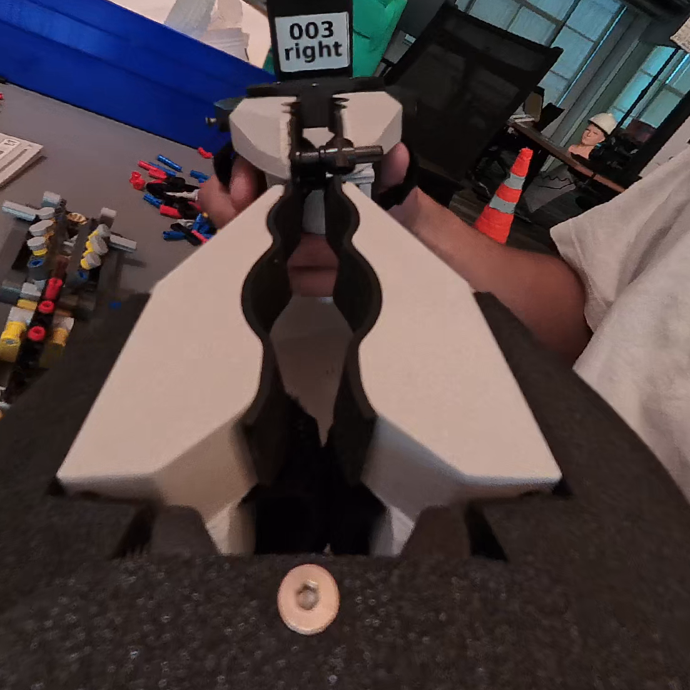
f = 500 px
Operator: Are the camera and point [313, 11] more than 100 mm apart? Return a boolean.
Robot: True
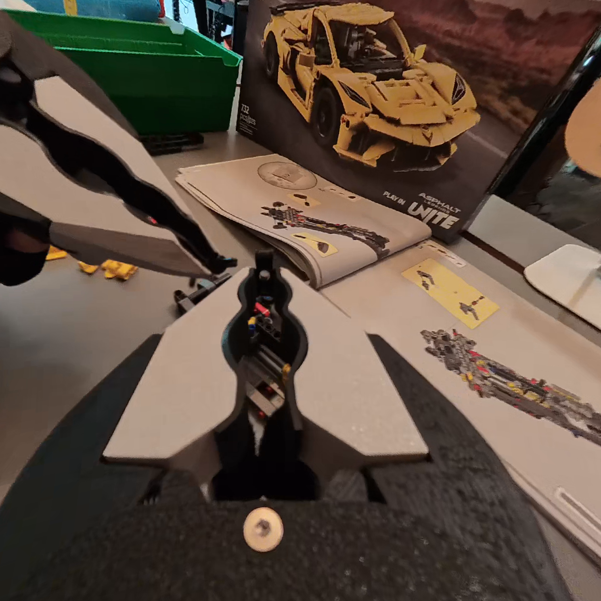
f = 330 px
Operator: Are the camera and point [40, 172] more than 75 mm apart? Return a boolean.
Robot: True
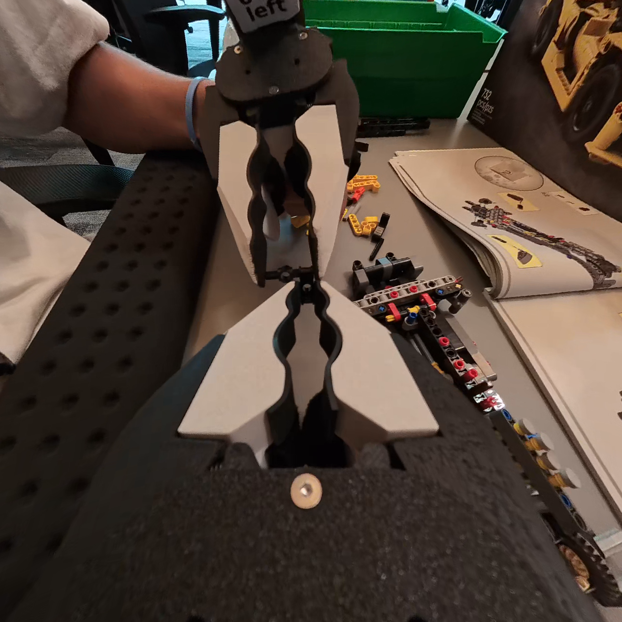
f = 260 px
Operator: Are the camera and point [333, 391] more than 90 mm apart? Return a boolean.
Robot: False
